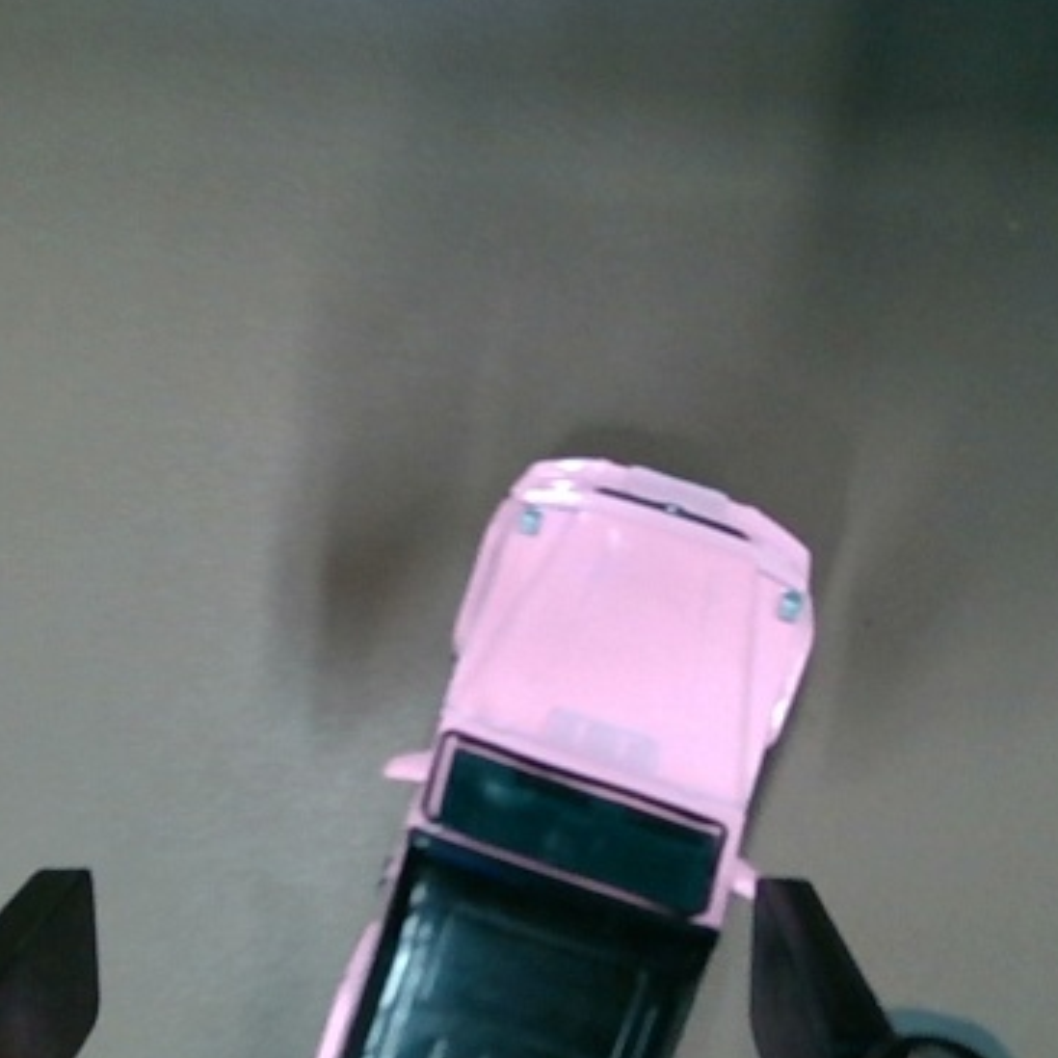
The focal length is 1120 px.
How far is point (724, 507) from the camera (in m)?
0.163
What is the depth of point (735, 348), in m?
0.165
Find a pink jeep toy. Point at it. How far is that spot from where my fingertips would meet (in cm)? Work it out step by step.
Where the fingertips would meet: at (434, 900), depth ≈ 16.4 cm
Pink jeep toy: at (637, 620), depth ≈ 14.5 cm
Forward = object depth − fingertip depth = 14.5 − 16.4 = -1.9 cm
Right of the fingertips ≈ 2.8 cm
Down from the fingertips ≈ -4.3 cm
Distance = √(forward² + right² + down²) = √((-1.9)² + 2.8² + (-4.3)²) = 5.5 cm
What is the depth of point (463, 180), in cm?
16.7
